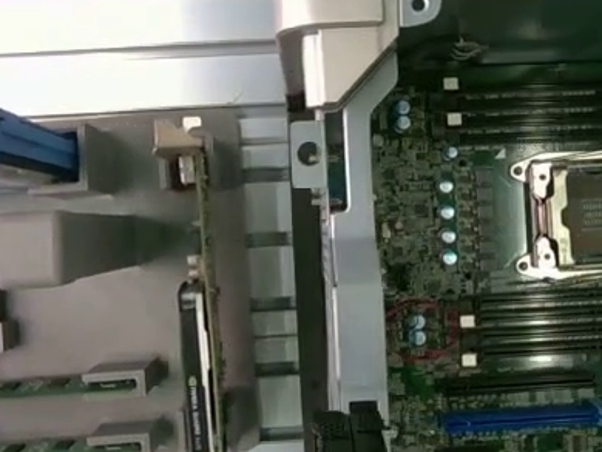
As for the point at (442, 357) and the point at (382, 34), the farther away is the point at (442, 357).
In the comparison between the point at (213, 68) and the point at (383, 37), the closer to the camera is the point at (383, 37).
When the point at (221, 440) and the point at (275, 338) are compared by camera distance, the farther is the point at (275, 338).
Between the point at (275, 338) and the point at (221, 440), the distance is 85 mm.
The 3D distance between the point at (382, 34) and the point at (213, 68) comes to 188 mm.
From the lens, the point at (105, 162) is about 357 mm away.
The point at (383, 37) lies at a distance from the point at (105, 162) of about 208 mm.
